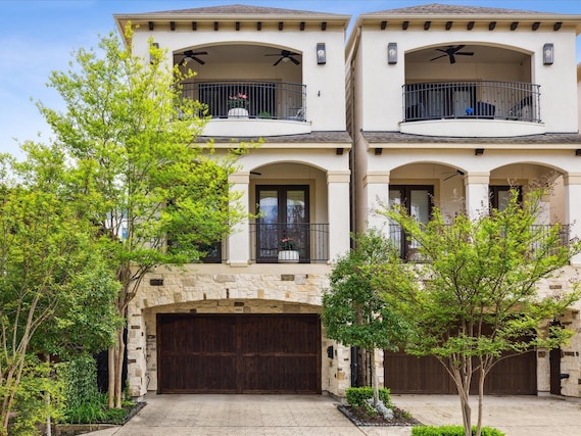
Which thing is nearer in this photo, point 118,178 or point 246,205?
point 118,178

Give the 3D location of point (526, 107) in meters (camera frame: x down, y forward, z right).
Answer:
(-3.01, 19.44, 6.44)

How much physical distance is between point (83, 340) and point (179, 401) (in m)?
5.57

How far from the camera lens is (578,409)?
1684cm

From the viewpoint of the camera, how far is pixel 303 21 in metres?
18.5

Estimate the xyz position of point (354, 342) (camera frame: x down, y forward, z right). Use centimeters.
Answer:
(259, 1473, 134)

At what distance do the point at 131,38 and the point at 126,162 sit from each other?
3423 millimetres

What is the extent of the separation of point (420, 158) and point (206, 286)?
6342 millimetres

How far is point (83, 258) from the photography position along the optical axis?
37.2ft

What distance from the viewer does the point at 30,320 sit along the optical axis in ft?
36.3

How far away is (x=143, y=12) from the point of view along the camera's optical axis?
18.4m

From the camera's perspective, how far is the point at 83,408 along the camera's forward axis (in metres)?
14.2

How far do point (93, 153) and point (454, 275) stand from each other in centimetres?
831

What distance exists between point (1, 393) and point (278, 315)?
954cm

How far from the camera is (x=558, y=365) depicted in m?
18.8

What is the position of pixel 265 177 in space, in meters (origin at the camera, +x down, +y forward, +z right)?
(-1.14, 19.66, -0.68)

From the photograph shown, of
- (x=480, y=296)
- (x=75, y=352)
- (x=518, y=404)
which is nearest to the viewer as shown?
(x=480, y=296)

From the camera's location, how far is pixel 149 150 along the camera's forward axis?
578 inches

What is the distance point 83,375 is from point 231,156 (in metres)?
5.81

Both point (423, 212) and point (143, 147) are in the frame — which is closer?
point (143, 147)

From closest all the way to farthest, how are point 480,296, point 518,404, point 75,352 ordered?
point 480,296, point 75,352, point 518,404

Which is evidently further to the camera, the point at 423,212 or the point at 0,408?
the point at 423,212

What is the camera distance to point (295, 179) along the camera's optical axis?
19772 millimetres
